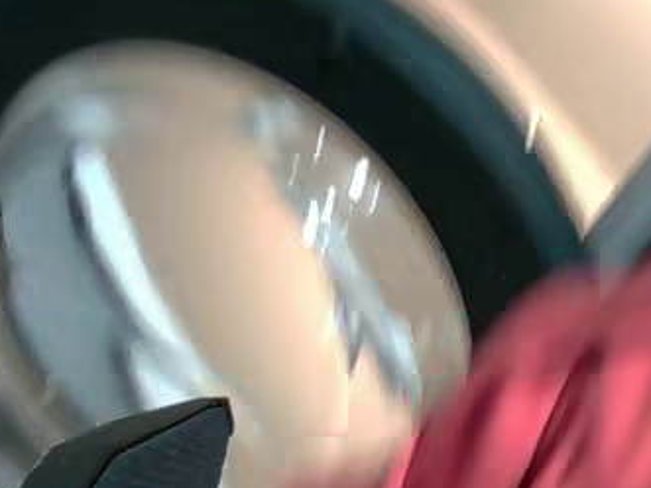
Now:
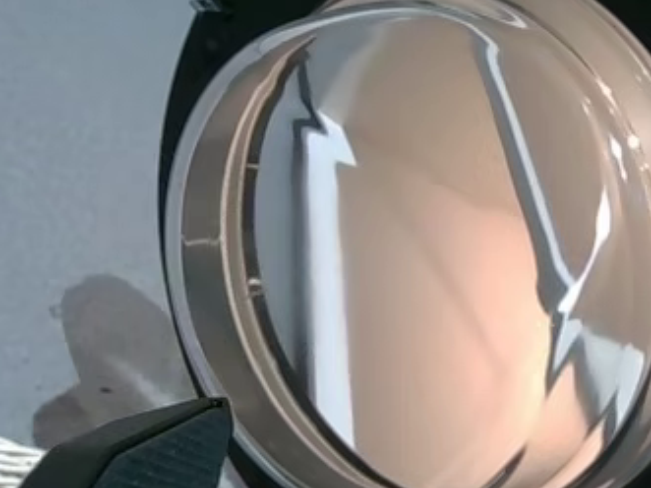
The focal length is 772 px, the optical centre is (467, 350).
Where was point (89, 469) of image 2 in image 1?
on the gripper
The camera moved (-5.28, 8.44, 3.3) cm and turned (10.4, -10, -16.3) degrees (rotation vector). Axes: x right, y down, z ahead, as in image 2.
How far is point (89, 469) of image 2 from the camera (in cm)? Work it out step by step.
Match in image 1: it moves with the camera, so can't triangulate
Depth by eye ≈ 8.0 cm
